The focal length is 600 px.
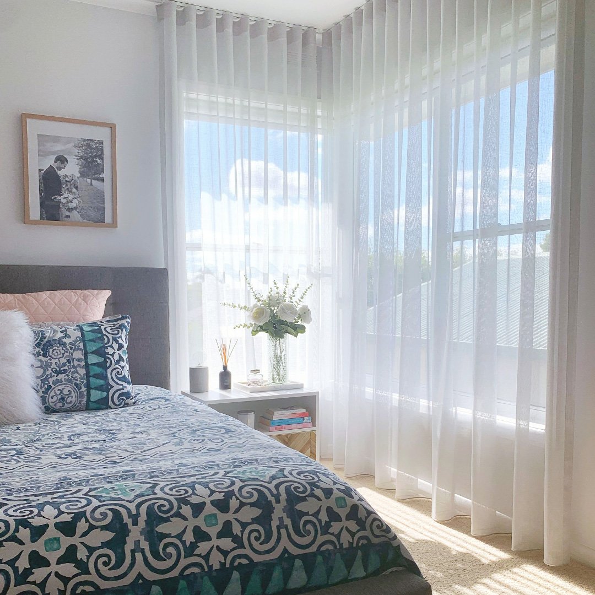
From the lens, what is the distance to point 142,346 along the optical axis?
3.20 meters

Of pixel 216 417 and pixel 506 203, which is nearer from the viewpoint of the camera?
pixel 216 417

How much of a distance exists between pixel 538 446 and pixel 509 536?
489 mm

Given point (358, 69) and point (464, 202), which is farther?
point (358, 69)

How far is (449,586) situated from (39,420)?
1.61 m

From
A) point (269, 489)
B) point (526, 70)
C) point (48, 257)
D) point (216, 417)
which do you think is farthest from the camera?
point (48, 257)

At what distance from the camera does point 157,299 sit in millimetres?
3271

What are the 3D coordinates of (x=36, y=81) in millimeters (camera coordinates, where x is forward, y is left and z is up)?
(3186, 1388, 1150)

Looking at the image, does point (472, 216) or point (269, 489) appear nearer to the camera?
point (269, 489)

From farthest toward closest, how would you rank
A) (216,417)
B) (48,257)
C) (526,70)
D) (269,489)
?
(48,257) → (526,70) → (216,417) → (269,489)

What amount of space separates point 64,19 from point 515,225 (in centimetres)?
260

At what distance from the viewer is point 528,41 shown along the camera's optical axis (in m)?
2.55

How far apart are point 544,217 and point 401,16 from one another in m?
1.43

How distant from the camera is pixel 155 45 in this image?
346 centimetres

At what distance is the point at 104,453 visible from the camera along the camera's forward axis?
166 cm

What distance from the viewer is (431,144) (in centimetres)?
300

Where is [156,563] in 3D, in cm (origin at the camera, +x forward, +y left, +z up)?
(119, 28, -53)

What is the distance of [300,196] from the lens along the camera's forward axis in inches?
148

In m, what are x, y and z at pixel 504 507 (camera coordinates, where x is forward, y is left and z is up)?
(2.68, -0.93, -0.94)

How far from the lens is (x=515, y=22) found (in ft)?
8.27

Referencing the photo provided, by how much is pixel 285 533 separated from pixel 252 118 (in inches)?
111

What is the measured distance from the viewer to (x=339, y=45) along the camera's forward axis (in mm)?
3711

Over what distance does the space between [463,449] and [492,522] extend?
35 centimetres
